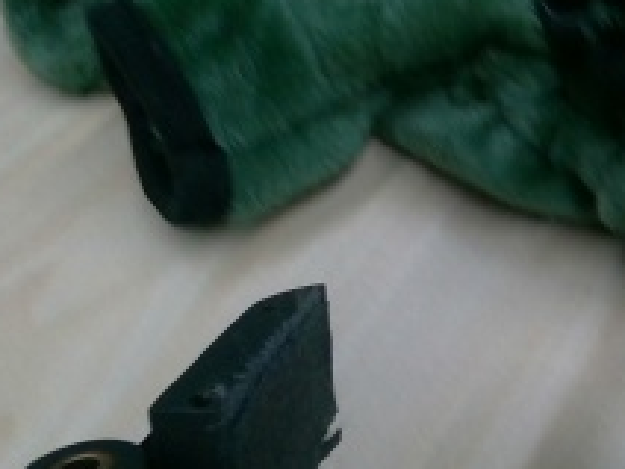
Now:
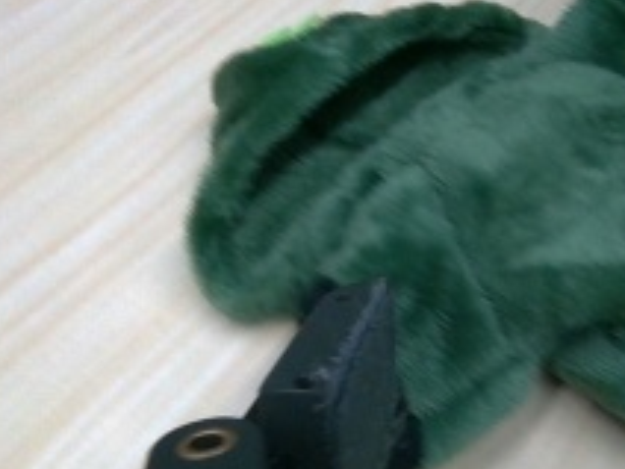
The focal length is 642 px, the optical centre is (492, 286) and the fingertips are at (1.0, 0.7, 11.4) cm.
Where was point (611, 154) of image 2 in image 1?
out of view
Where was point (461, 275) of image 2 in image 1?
[277, 8]
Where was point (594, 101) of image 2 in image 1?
out of view
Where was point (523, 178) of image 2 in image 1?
out of view
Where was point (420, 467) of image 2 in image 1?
[231, 209]
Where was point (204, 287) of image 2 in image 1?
[20, 49]
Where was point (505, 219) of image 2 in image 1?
out of view
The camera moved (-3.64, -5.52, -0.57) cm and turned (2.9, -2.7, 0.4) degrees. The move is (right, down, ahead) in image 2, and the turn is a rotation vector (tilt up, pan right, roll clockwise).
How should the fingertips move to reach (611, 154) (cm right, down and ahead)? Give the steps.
Same point in image 1: out of view, so can't triangulate
Depth by eye ~ 18.2 cm
Right of the camera = (x - centre x) * depth / focal length = (611 - 492) * 18.2 / 642 = 3.4 cm
Down from the camera = (y - centre y) * depth / focal length = (154 - 286) * 18.2 / 642 = -3.7 cm
From the fingertips = (right, down, depth) - fingertips = (3.4, -3.7, 18.2) - (1.0, 0.7, 11.4) = (2.4, -4.4, 6.8) cm
Is that point where the fingertips would close? no
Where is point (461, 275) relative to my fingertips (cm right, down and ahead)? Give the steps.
Same point in image 1: (277, 8)
Lens distortion: small
Corrected for the turn = (277, 8) rotated by (-2.9, 2.7, -0.4) degrees = (312, 51)
Shift in y = 51 - 275 = -224 px
Pixels from centre = 51 - 286 = -235 px
Depth = (focal length * move down - pixels from centre * move ahead) / shift = (642 * (-5.52) - (-235) * (-0.57)) / (-224) = (-3543.84 - 133.95) / (-224) = -3677.79 / (-224) = 16.4 cm
Right of the camera = (x - centre x) * depth / focal length = (461 - 492) * 16.4 / 642 = -0.8 cm
Down from the camera = (y - centre y) * depth / focal length = (275 - 286) * 16.4 / 642 = -0.3 cm
From the fingertips = (right, down, depth) - fingertips = (-0.8, -0.3, 16.4) - (1.0, 0.7, 11.4) = (-1.8, -1.0, 5.0) cm
Is that point where the fingertips would close? no
